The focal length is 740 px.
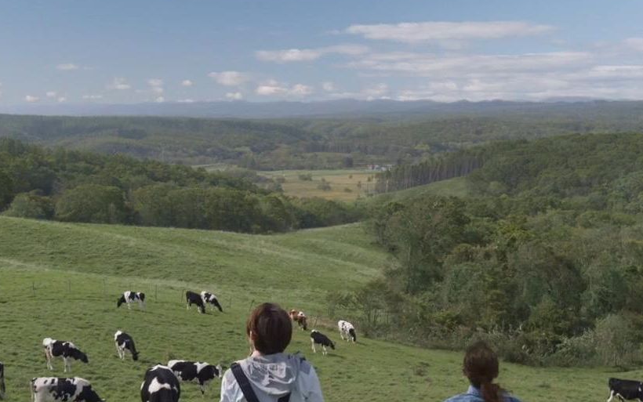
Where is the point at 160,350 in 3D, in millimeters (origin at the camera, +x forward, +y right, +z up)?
(29008, -6455, -6027)

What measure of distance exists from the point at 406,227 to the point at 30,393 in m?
40.3

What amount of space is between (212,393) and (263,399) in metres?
19.3

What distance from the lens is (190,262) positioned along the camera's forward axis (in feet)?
188

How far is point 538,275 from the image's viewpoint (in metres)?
49.7

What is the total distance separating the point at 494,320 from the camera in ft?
154

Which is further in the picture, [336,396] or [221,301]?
[221,301]

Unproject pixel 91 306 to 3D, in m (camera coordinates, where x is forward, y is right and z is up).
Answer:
(34.82, -11.05, -5.12)

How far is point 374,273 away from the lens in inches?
2907

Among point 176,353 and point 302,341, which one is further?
point 302,341

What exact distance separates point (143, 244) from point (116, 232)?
8.48 meters

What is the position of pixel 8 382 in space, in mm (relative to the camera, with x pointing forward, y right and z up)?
(23356, -10193, -5939)

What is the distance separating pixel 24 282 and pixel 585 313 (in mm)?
34375

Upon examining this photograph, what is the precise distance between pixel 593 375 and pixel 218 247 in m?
40.0

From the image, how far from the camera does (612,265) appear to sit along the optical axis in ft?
162

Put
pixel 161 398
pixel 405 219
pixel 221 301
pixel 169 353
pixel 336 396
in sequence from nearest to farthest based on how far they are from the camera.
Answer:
pixel 161 398 → pixel 336 396 → pixel 169 353 → pixel 221 301 → pixel 405 219

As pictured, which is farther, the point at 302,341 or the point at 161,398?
the point at 302,341

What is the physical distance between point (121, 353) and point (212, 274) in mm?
27409

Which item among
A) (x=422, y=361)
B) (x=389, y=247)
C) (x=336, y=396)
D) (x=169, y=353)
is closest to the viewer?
(x=336, y=396)

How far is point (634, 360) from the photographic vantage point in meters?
40.0

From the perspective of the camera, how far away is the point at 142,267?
55416mm

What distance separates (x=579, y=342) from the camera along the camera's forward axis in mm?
41816

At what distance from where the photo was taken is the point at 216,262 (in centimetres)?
5929
